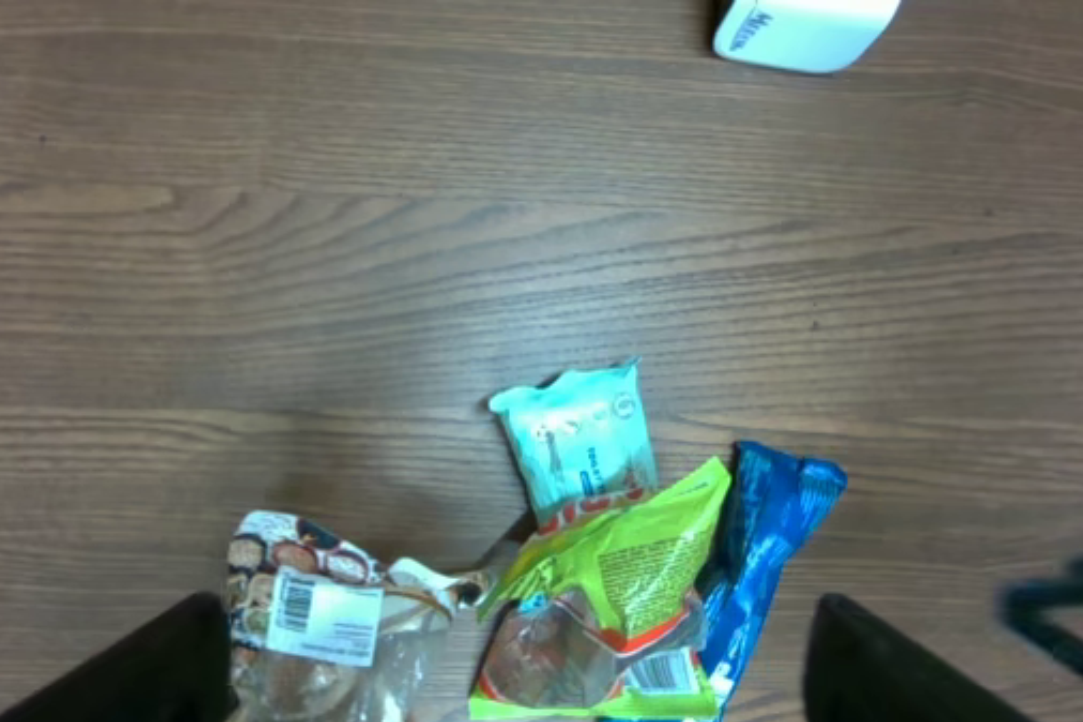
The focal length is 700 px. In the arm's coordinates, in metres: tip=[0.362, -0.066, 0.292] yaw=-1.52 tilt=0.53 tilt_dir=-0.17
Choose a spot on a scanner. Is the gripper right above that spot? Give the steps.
Scanner: pixel (803, 33)
Going straight down, the gripper lands at: (436, 480)
Offset right in the picture: about 0.199 m
Offset up in the picture: about 0.252 m
Picture right, in the arm's axes = (cos(yaw), sin(yaw)) = (cos(-1.52), sin(-1.52)) = (0.051, -0.999)
Picture up, in the arm's axes = (-sin(yaw), cos(yaw)) = (0.999, 0.051)
Move = offset right * picture right + offset up * picture up = 0.199 * (0.051, -0.999) + 0.252 * (0.999, 0.051) = (0.262, -0.186) m
New position = tip + move = (0.362, -0.066) + (0.262, -0.186) = (0.624, -0.252) m
Length of the move = sqrt(0.262^2 + (-0.186)^2) = 0.321 m
Lined up (within 0.02 m)? 0.321 >= 0.02, so no
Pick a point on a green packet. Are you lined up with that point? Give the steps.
Green packet: pixel (613, 590)
Going straight down, the gripper lands at: (436, 480)
Offset right in the picture: about 0.078 m
Offset up in the picture: about -0.044 m
Picture right, in the arm's axes = (cos(yaw), sin(yaw)) = (cos(-1.52), sin(-1.52)) = (0.051, -0.999)
Picture up, in the arm's axes = (-sin(yaw), cos(yaw)) = (0.999, 0.051)
Move = offset right * picture right + offset up * picture up = 0.078 * (0.051, -0.999) + (-0.044) * (0.999, 0.051) = (-0.040, -0.080) m
New position = tip + move = (0.362, -0.066) + (-0.040, -0.080) = (0.322, -0.146) m
Length of the move = sqrt((-0.040)^2 + (-0.080)^2) = 0.089 m
Lined up (within 0.02 m)? 0.089 >= 0.02, so no
